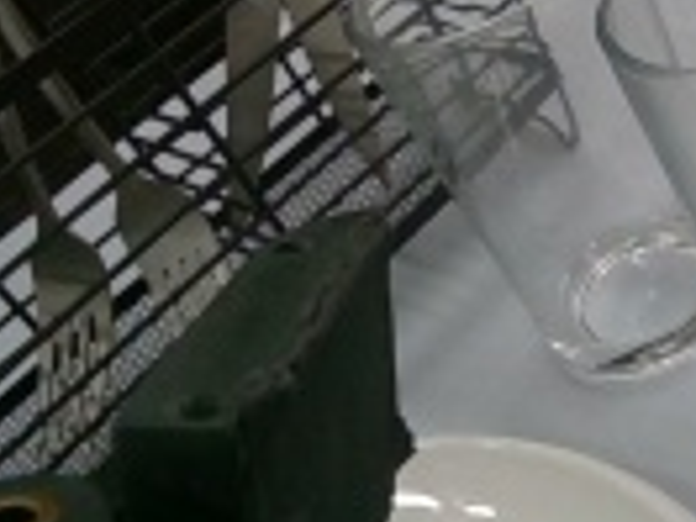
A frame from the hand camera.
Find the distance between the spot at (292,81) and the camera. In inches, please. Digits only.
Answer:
15.4
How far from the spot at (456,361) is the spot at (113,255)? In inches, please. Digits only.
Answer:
4.8
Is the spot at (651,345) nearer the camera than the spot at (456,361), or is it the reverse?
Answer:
spot at (651,345)
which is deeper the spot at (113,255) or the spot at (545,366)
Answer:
spot at (113,255)
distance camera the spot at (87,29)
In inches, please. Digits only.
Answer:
10.6
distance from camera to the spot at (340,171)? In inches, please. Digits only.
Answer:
14.7
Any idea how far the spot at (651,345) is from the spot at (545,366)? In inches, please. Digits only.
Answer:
1.5
